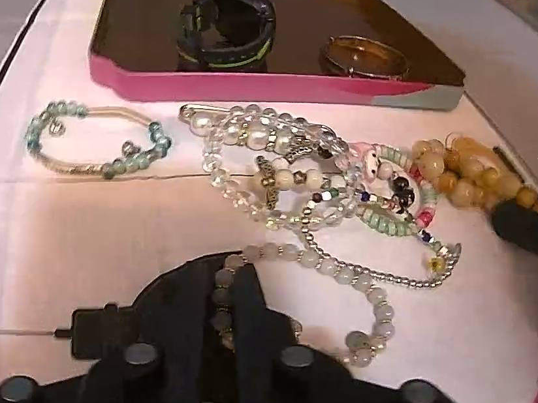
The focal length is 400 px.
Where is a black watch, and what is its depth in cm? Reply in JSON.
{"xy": [240, 12], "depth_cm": 23.0}
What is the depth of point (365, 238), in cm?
15.2
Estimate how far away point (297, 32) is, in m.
0.290
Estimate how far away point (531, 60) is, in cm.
36.5
